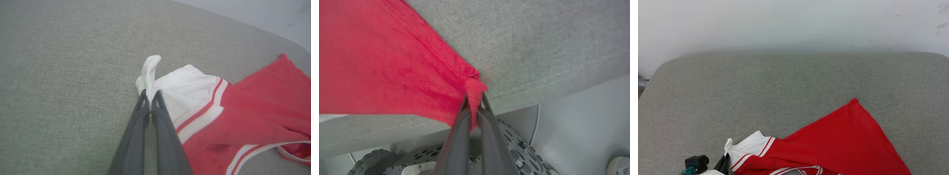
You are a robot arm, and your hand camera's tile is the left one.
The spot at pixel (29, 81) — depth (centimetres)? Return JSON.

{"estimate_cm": 12.9}

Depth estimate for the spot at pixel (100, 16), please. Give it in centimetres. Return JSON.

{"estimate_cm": 21.2}

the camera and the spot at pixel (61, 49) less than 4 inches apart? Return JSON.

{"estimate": false}

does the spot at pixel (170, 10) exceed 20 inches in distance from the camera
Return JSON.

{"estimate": false}

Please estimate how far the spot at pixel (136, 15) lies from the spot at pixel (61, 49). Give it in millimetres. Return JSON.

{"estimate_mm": 153}

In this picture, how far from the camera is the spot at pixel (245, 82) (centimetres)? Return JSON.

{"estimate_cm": 19.9}

